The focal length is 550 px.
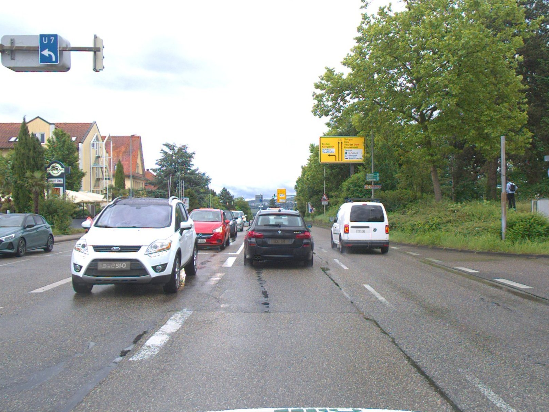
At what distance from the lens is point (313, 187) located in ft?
249

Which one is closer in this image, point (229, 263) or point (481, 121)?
point (229, 263)

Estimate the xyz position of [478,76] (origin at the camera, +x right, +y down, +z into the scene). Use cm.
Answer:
(964, -583, 2589)

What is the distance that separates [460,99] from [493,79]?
3.17m

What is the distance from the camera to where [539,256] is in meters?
18.8

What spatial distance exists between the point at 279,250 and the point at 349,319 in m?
5.76

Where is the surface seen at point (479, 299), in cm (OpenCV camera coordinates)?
(354, 153, 946)

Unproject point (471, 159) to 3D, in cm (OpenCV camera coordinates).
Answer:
(1775, -399, 4947)

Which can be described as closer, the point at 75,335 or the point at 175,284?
the point at 75,335

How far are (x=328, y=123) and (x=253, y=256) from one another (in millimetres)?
18986

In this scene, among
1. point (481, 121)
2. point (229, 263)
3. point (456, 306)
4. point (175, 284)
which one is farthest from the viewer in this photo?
point (481, 121)

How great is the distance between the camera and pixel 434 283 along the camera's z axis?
1126 cm

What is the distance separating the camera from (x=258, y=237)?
13.5 metres

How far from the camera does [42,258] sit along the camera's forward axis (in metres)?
18.4

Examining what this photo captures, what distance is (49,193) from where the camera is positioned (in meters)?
40.2

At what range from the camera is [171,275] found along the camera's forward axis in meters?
9.78

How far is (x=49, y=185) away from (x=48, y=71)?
21.4 meters

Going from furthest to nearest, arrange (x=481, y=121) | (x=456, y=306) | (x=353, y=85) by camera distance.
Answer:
(x=353, y=85)
(x=481, y=121)
(x=456, y=306)

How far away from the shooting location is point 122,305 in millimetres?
8901

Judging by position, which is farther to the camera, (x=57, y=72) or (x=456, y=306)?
(x=57, y=72)

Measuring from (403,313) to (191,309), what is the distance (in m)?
3.16

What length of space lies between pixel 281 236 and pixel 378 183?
2520 cm

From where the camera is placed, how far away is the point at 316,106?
31.8m
